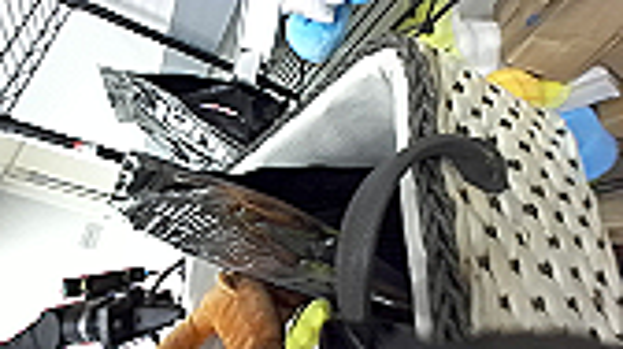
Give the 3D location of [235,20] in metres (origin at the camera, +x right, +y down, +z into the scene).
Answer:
(-0.148, -0.347, 0.715)

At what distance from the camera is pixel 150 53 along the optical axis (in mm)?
858

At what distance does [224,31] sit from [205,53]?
0.09 m

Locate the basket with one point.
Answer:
[528,232]

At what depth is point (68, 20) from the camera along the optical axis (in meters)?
0.80

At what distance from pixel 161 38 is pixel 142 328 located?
2.136 ft

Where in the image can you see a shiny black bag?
(209, 224)

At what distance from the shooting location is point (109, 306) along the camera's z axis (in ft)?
1.32

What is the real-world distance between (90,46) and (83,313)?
750mm

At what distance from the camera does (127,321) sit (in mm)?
411

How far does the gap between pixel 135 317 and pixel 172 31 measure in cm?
64.7

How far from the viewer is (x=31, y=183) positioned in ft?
6.83

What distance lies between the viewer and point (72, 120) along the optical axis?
1.21 m

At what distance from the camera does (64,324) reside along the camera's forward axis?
416mm

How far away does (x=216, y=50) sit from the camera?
2.632 ft

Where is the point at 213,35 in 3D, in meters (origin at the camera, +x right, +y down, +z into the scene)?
(-0.211, -0.335, 0.761)
